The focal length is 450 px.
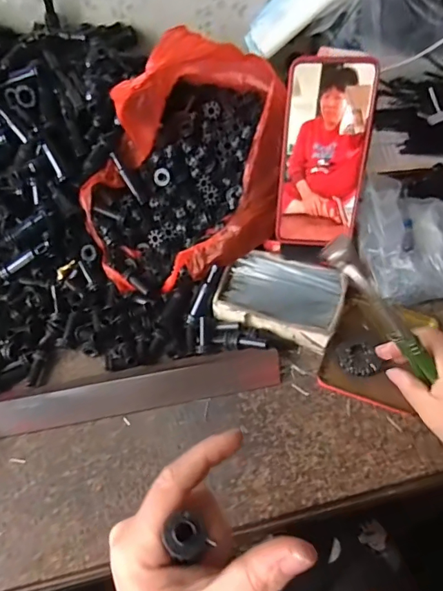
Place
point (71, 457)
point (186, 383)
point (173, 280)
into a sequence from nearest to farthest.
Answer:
point (71, 457)
point (186, 383)
point (173, 280)

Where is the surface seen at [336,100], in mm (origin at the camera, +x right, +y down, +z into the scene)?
(103, -172, 430)

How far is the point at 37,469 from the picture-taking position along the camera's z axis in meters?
0.40

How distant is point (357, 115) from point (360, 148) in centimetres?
2.8

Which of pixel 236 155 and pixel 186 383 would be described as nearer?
pixel 186 383

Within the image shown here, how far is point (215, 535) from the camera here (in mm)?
208

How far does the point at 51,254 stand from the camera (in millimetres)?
502

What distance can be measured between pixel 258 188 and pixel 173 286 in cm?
13.6

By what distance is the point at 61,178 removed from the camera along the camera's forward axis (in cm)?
52.3

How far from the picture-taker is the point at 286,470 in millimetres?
396

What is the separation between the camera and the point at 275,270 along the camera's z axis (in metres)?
0.49

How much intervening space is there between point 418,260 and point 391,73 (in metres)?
0.31

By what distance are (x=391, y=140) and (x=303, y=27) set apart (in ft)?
0.66

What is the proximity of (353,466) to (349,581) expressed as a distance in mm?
171

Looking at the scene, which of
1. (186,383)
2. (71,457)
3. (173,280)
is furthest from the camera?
(173,280)

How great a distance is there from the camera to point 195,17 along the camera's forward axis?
2.294 feet

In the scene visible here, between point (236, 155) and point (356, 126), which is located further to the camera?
point (236, 155)

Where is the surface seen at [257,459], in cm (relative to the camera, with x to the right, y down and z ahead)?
(3.4, 15.4, 40.3)

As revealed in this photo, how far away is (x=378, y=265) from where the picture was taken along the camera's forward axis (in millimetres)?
480

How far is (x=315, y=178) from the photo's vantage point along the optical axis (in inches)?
17.95

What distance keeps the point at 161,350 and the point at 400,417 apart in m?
0.25

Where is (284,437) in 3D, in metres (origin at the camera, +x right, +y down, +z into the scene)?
(0.059, 0.136, 0.415)

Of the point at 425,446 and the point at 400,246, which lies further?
the point at 400,246
